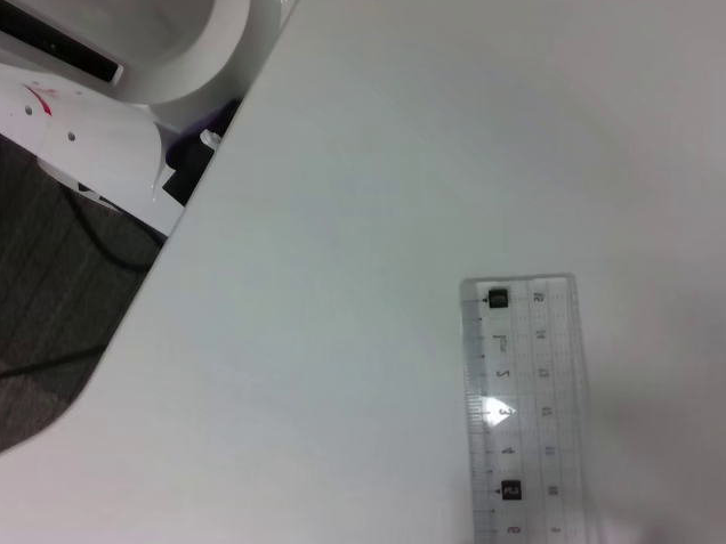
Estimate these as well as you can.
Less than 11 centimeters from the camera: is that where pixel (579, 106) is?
no
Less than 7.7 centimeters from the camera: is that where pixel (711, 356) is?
no
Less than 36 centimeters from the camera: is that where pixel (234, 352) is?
yes
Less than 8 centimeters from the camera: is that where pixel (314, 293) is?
no
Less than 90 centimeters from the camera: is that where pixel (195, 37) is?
yes
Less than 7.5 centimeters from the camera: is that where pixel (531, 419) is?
no
